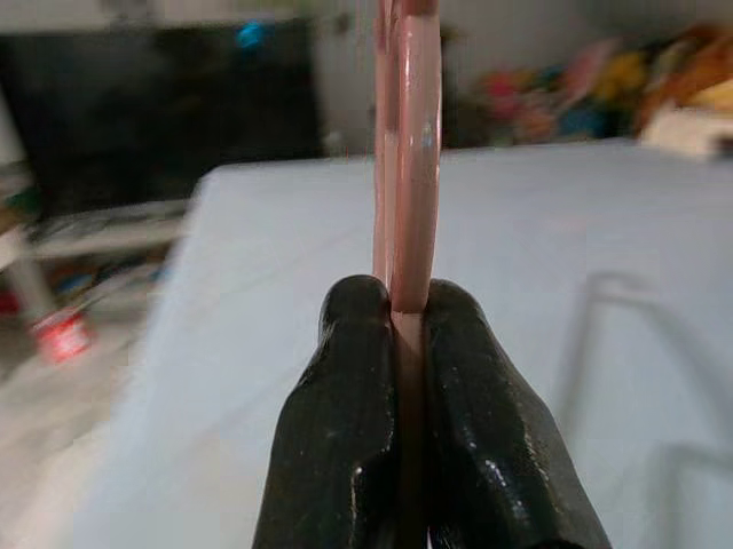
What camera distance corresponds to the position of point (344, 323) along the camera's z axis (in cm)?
7.6

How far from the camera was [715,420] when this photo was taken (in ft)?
0.769

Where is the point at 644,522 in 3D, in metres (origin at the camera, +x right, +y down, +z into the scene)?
(0.111, 0.101, 0.188)

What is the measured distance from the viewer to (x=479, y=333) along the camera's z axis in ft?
0.238

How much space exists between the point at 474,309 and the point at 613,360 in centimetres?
24.2

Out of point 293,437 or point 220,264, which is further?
point 220,264

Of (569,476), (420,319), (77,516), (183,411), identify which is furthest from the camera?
(183,411)

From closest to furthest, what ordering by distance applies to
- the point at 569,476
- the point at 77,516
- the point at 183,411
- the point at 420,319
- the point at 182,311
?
the point at 569,476, the point at 420,319, the point at 77,516, the point at 183,411, the point at 182,311

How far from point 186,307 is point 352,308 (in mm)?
316

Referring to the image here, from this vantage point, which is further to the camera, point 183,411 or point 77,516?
point 183,411

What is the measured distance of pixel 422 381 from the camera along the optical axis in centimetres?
7.5

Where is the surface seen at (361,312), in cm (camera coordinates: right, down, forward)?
(-0.1, 0.6, 7.8)

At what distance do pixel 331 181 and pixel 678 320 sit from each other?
62.1 cm

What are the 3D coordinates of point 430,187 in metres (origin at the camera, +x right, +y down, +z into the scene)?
(0.010, -0.014, 0.077)

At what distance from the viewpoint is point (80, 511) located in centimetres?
20.5

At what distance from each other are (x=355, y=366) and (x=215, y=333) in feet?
0.926

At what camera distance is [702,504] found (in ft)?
0.636

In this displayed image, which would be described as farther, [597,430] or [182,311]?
[182,311]

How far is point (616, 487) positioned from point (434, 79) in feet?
0.662

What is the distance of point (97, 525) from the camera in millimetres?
199

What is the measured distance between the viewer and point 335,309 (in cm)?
8.1

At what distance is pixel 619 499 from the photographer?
0.648 ft
